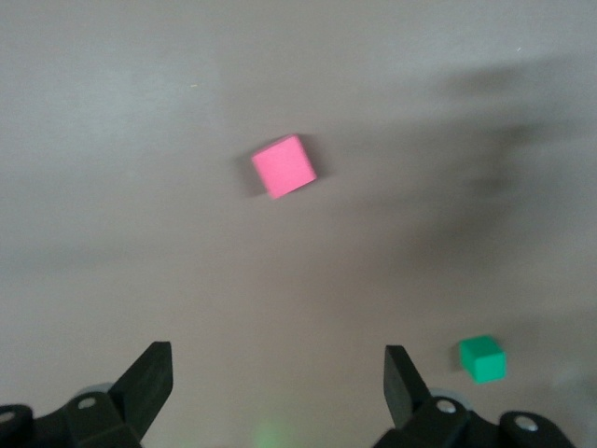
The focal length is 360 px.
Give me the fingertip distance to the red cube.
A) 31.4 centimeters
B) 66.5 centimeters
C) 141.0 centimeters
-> A
